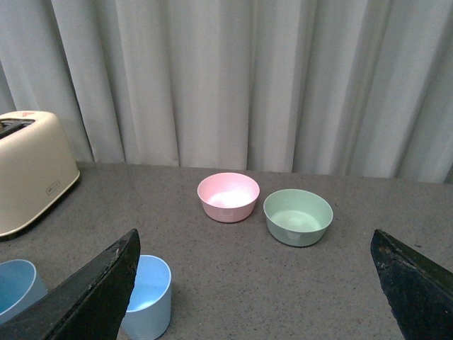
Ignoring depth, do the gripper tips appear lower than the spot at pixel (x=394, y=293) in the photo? No.
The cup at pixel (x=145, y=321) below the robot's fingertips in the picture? Yes.
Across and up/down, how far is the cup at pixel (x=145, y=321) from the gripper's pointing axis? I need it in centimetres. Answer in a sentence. The sideways and vertical offset from the gripper's axis to the cup at pixel (x=145, y=321) is 9.7 centimetres left and 22.4 centimetres down.
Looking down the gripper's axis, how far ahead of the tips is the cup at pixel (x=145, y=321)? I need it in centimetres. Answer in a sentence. Ignoring sideways offset, the cup at pixel (x=145, y=321) is ahead of the fingertips along the tool axis by 10.7 centimetres.
